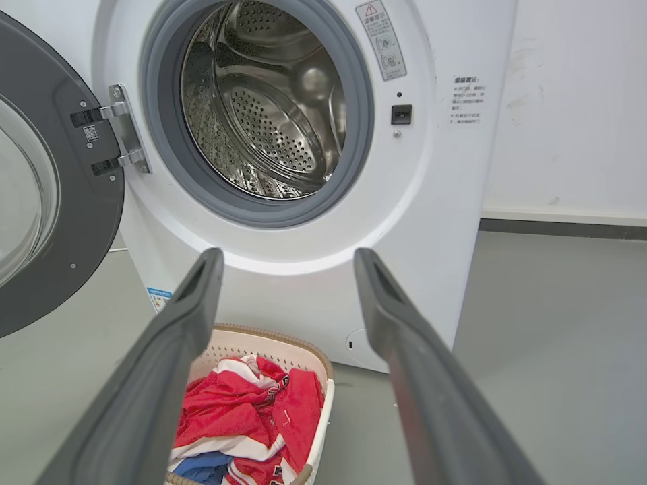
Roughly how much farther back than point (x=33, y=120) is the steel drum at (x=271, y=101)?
approximately 40.7 centimeters
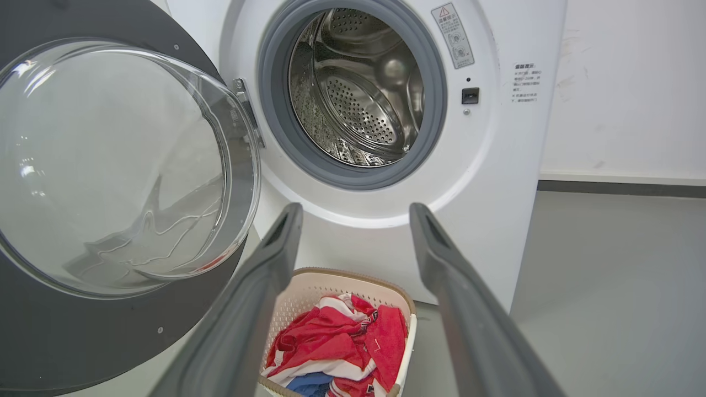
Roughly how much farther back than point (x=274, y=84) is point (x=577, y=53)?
approximately 21.6 centimeters
